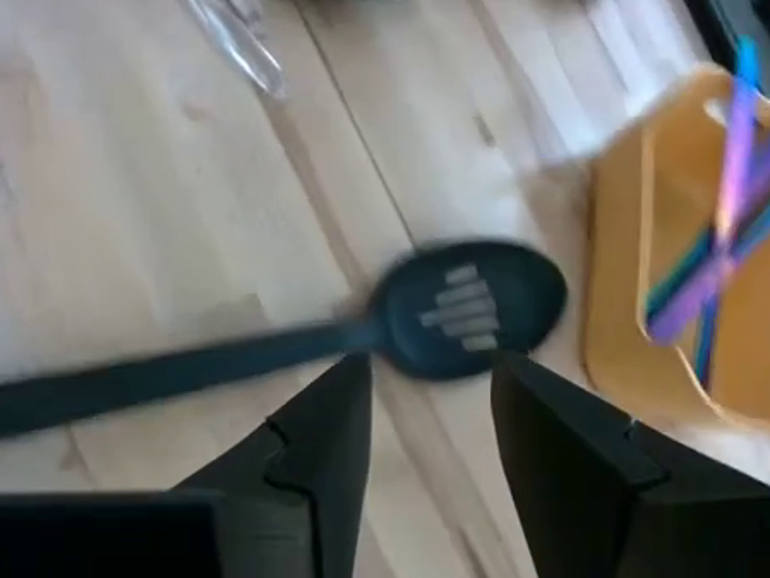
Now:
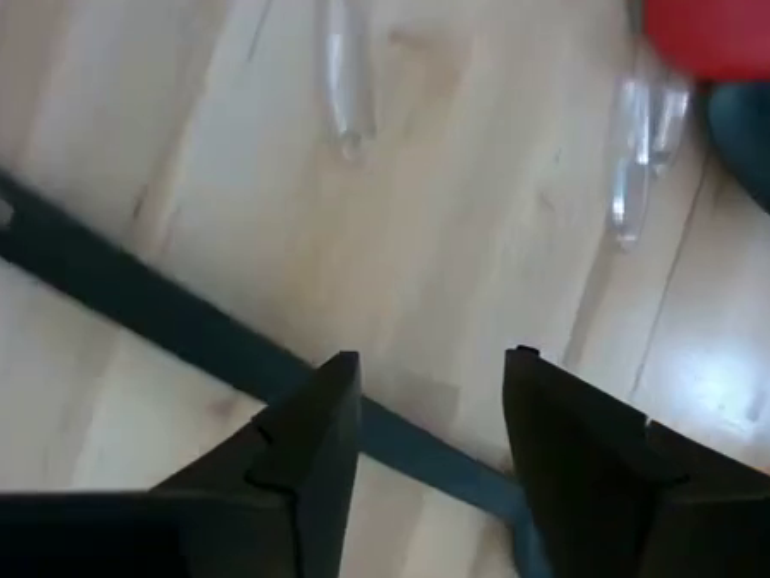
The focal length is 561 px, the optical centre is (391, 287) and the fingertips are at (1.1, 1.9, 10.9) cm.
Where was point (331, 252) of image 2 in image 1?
[49, 276]
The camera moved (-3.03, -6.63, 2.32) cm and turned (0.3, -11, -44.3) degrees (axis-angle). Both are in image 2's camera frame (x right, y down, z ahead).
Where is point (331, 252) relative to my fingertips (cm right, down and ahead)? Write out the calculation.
Same point in image 1: (49, 276)
Lens distortion: small
With the camera's turn undone = (49, 276) rotated by (-0.3, 11, 44.3) degrees = (266, 100)
Parallax in y = 100 − 252 = -152 px
Pixels from centre = 100 − 287 = -187 px
Depth = (focal length × move down − pixels from centre × move ahead) / parallax = (561 × (-6.63) − (-187) × 2.32) / (-152) = (-3719.43 − (-433.84)) / (-152) = -3285.59 / (-152) = 21.6 cm
Right of the camera = (x − centre x) × depth / focal length = (331 − 391) × 21.6 / 561 = -2.3 cm
Down from the camera = (y − centre y) × depth / focal length = (252 − 287) × 21.6 / 561 = -1.3 cm
From the fingertips = (right, down, depth) − fingertips = (-2.3, -1.3, 21.6) − (1.1, 1.9, 10.9) = (-3.4, -3.2, 10.7) cm
Between the fingers? no
